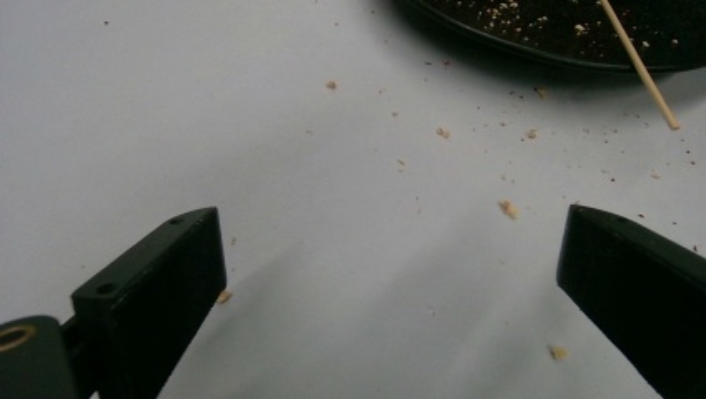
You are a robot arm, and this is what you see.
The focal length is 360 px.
Looking through the camera, the surface at x=80, y=103 is about 15.2 centimetres away.
From the viewpoint of this photo, the surface at x=183, y=125 is 14.8 centimetres away.
Seen from the camera, the surface at x=154, y=374 lies at a depth of 6.5 centimetres.
The surface at x=154, y=374 and the surface at x=217, y=165 sit about 8.7 centimetres from each other.
Out of the surface at x=302, y=261 and the surface at x=685, y=125, the one further from the camera is the surface at x=685, y=125.
Taking depth into account, the surface at x=80, y=103 and the surface at x=302, y=261 are 12.0 centimetres apart.
